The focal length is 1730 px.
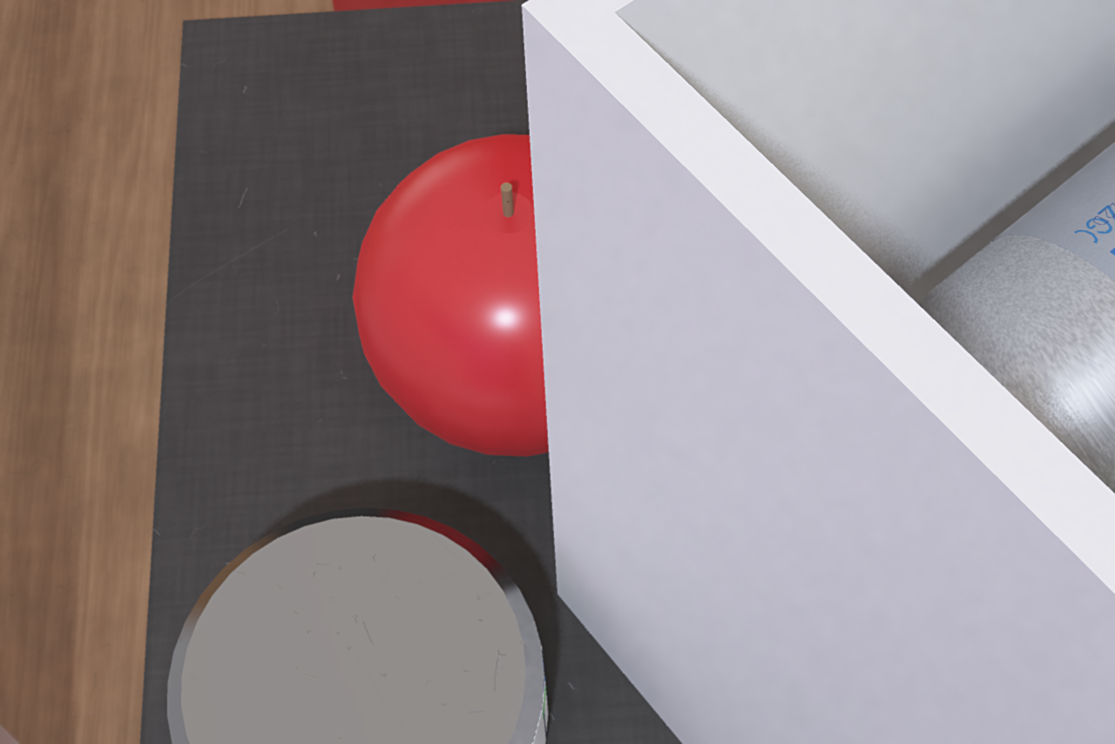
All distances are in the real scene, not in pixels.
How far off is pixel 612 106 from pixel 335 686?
193 mm

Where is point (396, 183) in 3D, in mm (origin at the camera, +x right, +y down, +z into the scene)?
(-46, -54, 493)

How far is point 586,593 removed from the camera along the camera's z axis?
406 mm

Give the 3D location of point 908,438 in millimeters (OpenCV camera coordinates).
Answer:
(44, 8, 216)

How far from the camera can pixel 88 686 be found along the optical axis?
52.21 inches

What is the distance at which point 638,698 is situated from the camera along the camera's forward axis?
0.42 m

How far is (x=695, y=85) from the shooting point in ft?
0.88

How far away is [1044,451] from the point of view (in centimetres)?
20.4

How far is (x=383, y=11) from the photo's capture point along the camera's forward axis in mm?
523

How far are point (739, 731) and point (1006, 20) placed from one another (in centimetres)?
15.4

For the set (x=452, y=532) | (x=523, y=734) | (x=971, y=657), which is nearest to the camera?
(x=971, y=657)

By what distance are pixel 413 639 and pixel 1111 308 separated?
16.6 centimetres

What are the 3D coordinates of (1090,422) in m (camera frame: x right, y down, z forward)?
(0.103, 0.010, 0.336)

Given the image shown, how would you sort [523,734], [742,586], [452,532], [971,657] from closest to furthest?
1. [971,657]
2. [742,586]
3. [523,734]
4. [452,532]

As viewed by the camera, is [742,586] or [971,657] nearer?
[971,657]

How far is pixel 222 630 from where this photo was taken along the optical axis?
392 mm

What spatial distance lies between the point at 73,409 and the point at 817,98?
1.23m

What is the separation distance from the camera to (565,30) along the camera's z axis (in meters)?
0.24

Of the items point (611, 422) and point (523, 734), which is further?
point (523, 734)

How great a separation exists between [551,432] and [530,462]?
9.9cm

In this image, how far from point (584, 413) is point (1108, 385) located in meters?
0.10

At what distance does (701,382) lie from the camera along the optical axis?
26.5cm

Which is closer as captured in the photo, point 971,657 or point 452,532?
point 971,657
